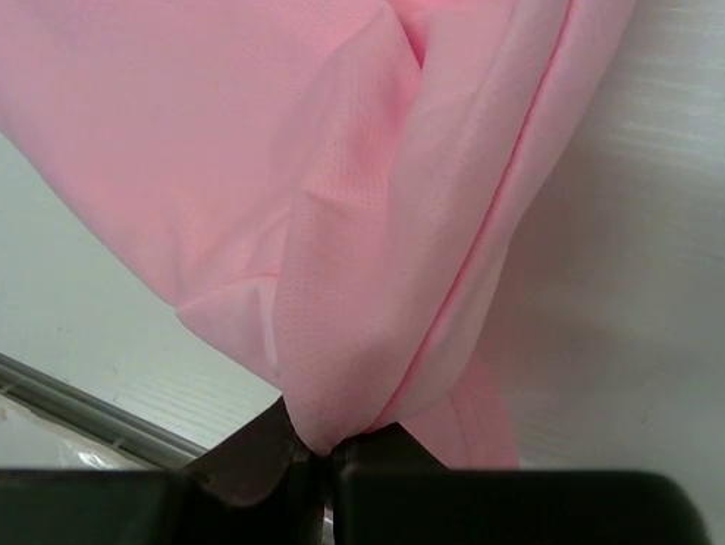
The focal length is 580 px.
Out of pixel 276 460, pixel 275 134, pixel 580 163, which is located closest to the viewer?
pixel 276 460

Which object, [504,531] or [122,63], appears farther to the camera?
[122,63]

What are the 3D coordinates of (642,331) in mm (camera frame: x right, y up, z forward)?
(84, -18, 170)

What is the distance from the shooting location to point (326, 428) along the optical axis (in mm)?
99

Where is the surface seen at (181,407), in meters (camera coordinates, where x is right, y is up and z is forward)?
(-0.089, -0.066, 0.277)

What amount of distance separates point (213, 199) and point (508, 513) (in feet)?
0.638

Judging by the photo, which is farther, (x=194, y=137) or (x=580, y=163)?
(x=194, y=137)

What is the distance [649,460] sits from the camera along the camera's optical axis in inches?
7.23

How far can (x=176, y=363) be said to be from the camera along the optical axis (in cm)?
26.6

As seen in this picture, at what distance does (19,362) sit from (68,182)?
0.478 feet

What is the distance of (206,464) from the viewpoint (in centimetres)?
8.1

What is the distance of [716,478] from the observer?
0.176 meters

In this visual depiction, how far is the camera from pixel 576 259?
0.563ft

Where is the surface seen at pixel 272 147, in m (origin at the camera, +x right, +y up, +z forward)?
(-0.030, 0.041, 0.195)

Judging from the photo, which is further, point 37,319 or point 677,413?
point 37,319

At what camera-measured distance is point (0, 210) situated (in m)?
0.281

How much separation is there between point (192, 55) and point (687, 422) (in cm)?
20.1

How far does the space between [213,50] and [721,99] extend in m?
0.151

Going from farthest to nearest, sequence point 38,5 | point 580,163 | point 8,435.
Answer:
point 8,435 → point 38,5 → point 580,163

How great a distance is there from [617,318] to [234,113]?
0.464 ft

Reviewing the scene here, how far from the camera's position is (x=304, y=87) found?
18.3 centimetres

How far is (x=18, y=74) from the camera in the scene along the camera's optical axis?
23.3 cm
